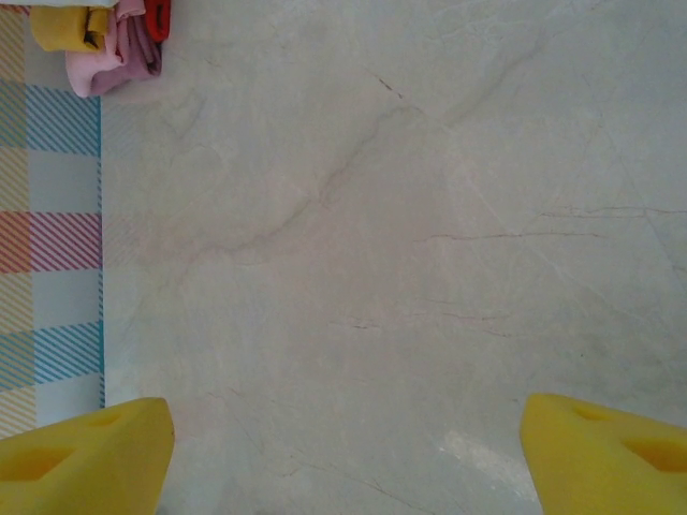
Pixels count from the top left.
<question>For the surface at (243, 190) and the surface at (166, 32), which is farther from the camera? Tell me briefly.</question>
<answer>the surface at (166, 32)</answer>
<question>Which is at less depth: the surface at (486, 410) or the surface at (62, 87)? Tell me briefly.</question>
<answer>Looks like the surface at (486, 410).</answer>
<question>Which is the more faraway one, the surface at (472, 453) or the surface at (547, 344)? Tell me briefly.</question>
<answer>Farther: the surface at (472, 453)</answer>
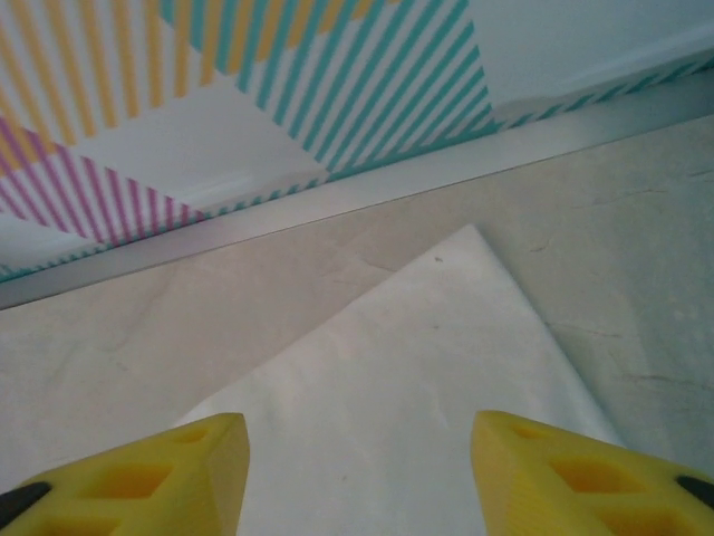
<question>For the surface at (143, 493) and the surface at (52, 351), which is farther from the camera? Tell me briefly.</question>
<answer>the surface at (52, 351)</answer>
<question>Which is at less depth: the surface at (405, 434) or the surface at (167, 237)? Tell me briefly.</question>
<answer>Looks like the surface at (405, 434).</answer>
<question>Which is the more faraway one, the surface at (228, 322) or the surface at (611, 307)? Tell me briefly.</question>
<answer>Farther: the surface at (228, 322)</answer>
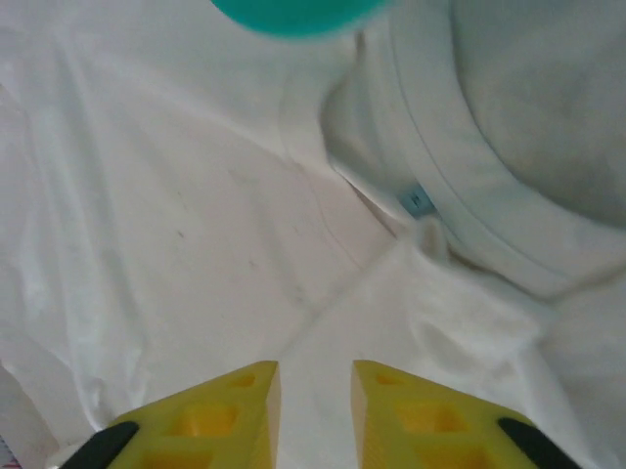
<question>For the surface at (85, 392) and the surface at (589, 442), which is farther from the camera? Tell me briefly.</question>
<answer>the surface at (85, 392)</answer>
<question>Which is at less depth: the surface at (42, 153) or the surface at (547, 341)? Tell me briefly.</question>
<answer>Looks like the surface at (547, 341).</answer>
